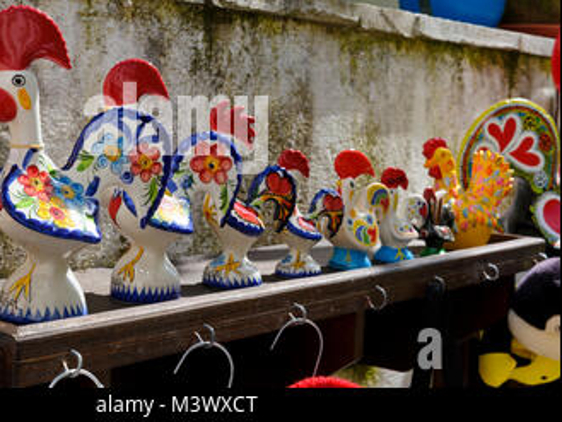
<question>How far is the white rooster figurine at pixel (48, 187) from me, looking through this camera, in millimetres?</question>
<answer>1232</answer>
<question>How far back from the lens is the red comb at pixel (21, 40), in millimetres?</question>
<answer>1220</answer>
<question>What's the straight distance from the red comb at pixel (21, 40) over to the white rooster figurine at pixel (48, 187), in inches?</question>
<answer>5.3</answer>
